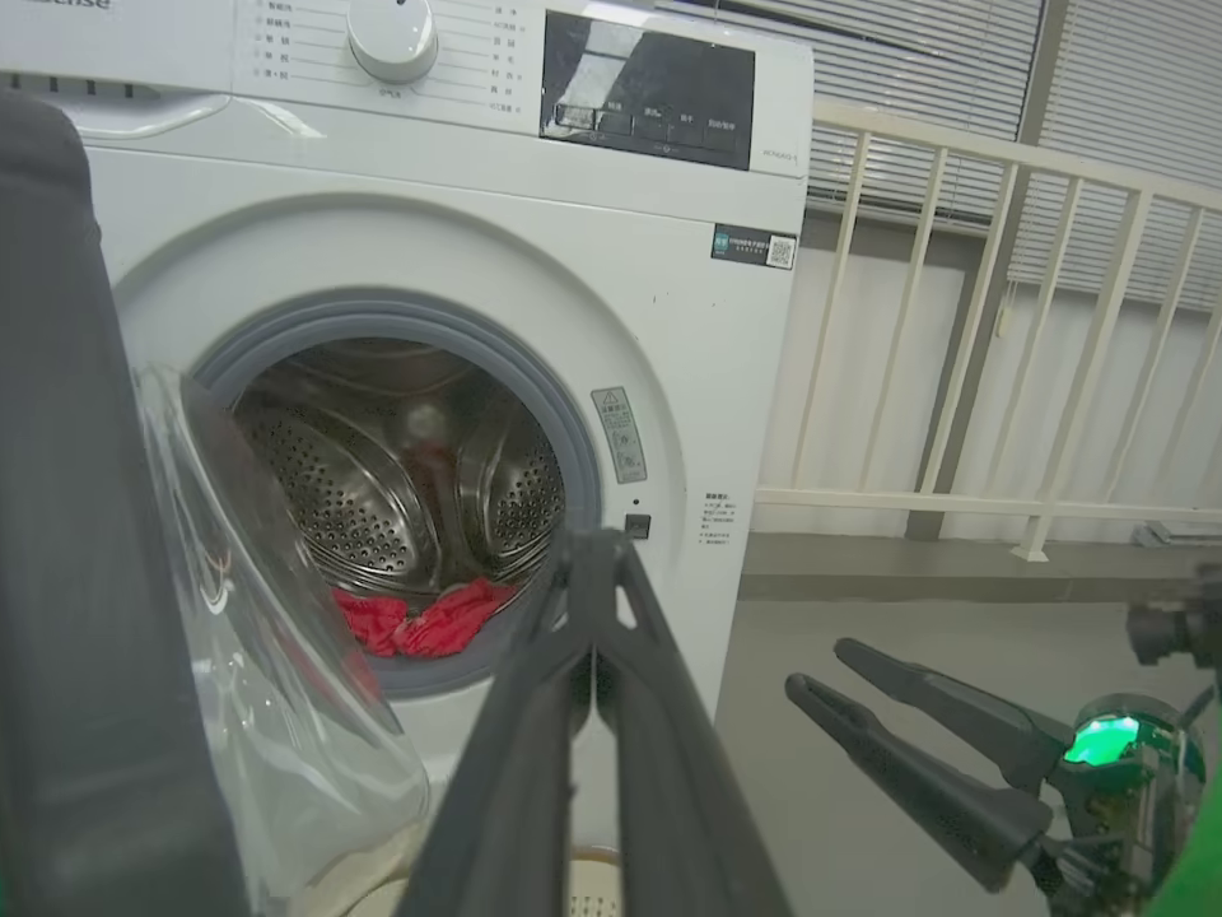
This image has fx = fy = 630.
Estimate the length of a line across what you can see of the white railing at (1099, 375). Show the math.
Actual span ~ 90.8 cm
Endpoints: (1071, 518), (1140, 170)
Span in pixels = sqrt((1140 - 1071)**2 + (518 - 170)**2) = 355 px
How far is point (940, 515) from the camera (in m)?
1.816
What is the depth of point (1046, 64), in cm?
138.6
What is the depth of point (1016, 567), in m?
1.655
